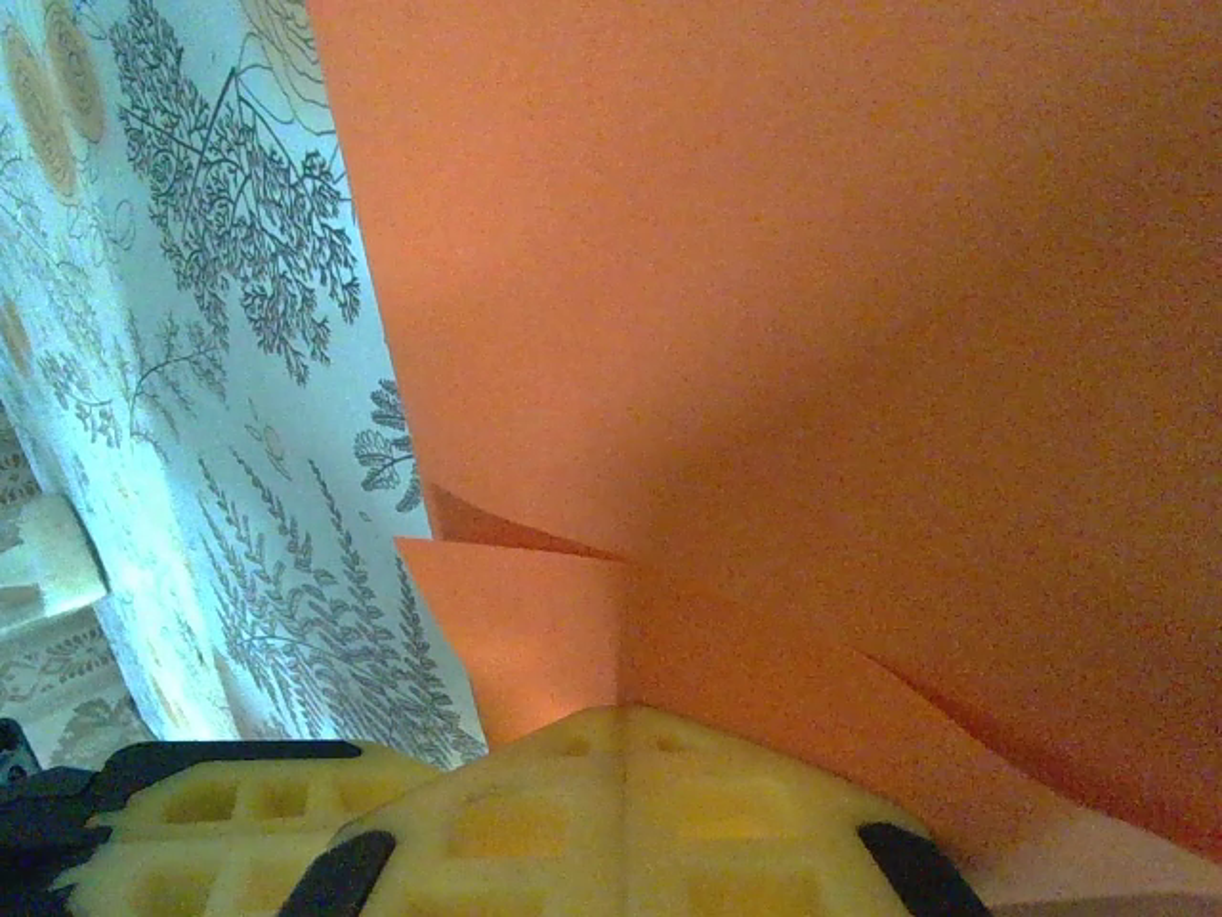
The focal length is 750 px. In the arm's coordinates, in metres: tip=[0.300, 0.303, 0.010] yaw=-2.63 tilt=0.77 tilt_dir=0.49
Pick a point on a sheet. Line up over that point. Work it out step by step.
Sheet: pixel (554, 640)
Spot straight below the gripper: (632, 736)
Gap right in the picture ≈ -0.013 m
Gap up in the picture ≈ 0.009 m
Picture right, in the arm's axes = (cos(yaw), sin(yaw)) = (cos(-2.63), sin(-2.63)) = (-0.872, -0.490)
Picture up, in the arm's axes = (-sin(yaw), cos(yaw)) = (0.490, -0.872)
Move = gap right × picture right + gap up × picture up = -0.013 × (-0.872, -0.490) + 0.009 × (0.490, -0.872) = (0.016, -0.001) m
New position = tip + move = (0.300, 0.303) + (0.016, -0.001) = (0.316, 0.302) m
Length of the move = √(0.016² + (-0.001)²) = 0.016 m
Already lined up (within 0.02 m)? 0.016 < 0.02, so yes
